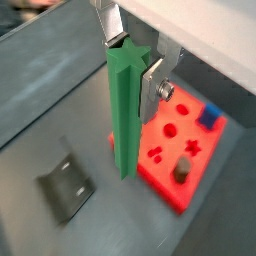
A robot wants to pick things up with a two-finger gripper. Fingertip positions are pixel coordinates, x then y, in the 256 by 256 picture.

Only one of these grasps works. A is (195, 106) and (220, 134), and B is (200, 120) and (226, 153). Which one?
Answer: A

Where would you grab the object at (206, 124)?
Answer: [[196, 111], [220, 127]]

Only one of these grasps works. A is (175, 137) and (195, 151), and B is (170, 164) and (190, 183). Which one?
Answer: B

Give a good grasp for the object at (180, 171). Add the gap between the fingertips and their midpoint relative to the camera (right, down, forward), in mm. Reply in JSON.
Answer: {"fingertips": [[171, 162], [191, 180]], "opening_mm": 52, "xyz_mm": [128, 75, 354]}

